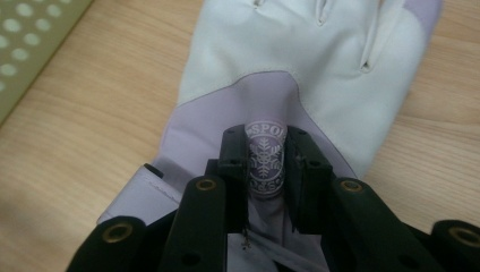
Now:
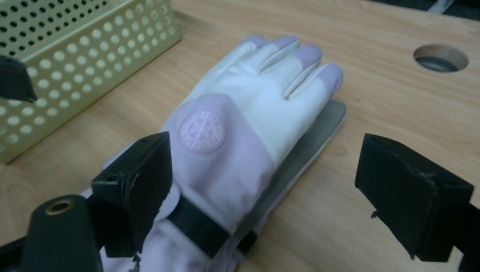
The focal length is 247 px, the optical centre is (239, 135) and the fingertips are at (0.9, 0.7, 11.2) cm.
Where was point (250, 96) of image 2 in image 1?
[317, 68]
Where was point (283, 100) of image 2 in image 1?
[362, 70]
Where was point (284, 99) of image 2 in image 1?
[363, 67]
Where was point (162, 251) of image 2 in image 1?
out of view
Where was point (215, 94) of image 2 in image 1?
[266, 73]
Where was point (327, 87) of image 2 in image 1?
[426, 30]
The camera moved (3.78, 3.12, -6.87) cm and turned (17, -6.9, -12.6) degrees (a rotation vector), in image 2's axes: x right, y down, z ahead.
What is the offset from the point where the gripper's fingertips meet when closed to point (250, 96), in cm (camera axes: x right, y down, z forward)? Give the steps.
Match in image 1: (317, 68)
Lens distortion: small
Without the rotation = (317, 68) rotated by (-17, 6.9, 12.6) degrees = (354, 163)
Shift in x = 354 - 250 = 104 px
Pixels from centre = 354 - 239 = 115 px
Depth = (focal length · move right - pixels from centre · move ahead) / shift = (247 · 3.78 - 115 · (-6.87)) / 104 = (933.66 - (-790.05)) / 104 = 1723.71 / 104 = 16.6 cm
Right of the camera = (x - centre x) · depth / focal length = (250 - 239) · 16.6 / 247 = 0.7 cm
Down from the camera = (y - centre y) · depth / focal length = (96 - 135) · 16.6 / 247 = -2.6 cm
Offset = (right, down, depth) - fingertips = (0.7, -2.6, 16.6) - (0.9, 0.7, 11.2) = (-0.2, -3.3, 5.4) cm
Between the fingers? no
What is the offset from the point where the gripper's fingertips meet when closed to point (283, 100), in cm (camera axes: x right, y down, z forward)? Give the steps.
Match in image 1: (362, 70)
Lens distortion: small
Without the rotation = (362, 70) rotated by (-17, 6.9, 12.6) degrees = (403, 175)
Shift in x = 403 - 283 = 120 px
Pixels from centre = 403 - 239 = 164 px
Depth = (focal length · move right - pixels from centre · move ahead) / shift = (247 · 3.78 - 164 · (-6.87)) / 120 = (933.66 - (-1126.68)) / 120 = 2060.34 / 120 = 17.2 cm
Right of the camera = (x - centre x) · depth / focal length = (283 - 239) · 17.2 / 247 = 3.1 cm
Down from the camera = (y - centre y) · depth / focal length = (100 - 135) · 17.2 / 247 = -2.4 cm
Offset = (right, down, depth) - fingertips = (3.1, -2.4, 17.2) - (0.9, 0.7, 11.2) = (2.2, -3.1, 6.0) cm
Between the fingers? no
